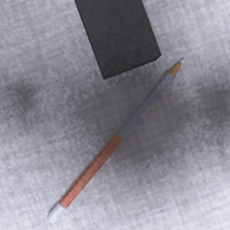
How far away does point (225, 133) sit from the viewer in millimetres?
203

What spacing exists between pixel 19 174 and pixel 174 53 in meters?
0.138

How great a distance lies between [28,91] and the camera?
198 millimetres

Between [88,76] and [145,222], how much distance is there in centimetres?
11.0

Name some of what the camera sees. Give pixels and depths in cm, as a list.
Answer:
- pencil [113, 144]: 19.4 cm
- block [118, 34]: 17.7 cm

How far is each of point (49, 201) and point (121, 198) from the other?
0.165ft

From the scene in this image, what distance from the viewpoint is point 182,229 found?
204 mm

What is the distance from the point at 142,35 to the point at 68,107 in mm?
70

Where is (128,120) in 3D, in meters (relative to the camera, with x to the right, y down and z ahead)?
(0.009, 0.004, 0.195)

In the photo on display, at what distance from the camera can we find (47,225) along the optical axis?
0.200 m

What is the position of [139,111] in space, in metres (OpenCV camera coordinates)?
(0.017, -0.002, 0.194)

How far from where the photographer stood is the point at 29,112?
7.79 inches

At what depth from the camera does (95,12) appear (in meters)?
0.177

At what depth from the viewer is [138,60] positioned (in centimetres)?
17.8

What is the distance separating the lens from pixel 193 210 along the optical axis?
0.204m
